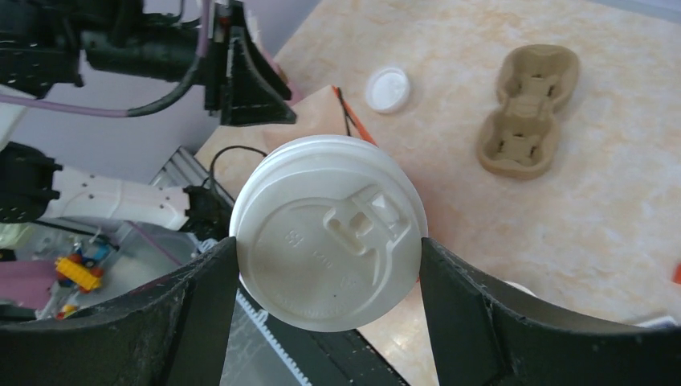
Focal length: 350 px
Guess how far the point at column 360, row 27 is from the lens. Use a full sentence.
The distance from the camera to the point at column 360, row 27 is 801 millimetres.
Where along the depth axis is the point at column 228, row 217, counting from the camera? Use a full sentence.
The estimated depth of the point at column 228, row 217 from the camera is 731 millimetres.
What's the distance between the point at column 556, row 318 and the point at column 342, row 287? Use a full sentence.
The direct distance between the point at column 556, row 318 and the point at column 342, row 287 works out to 88 millimetres.
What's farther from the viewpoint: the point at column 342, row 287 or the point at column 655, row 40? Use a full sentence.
Measured from the camera, the farther of the point at column 342, row 287 and the point at column 655, row 40 is the point at column 655, row 40.
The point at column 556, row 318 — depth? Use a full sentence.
The point at column 556, row 318 appears at a camera distance of 68 millimetres.
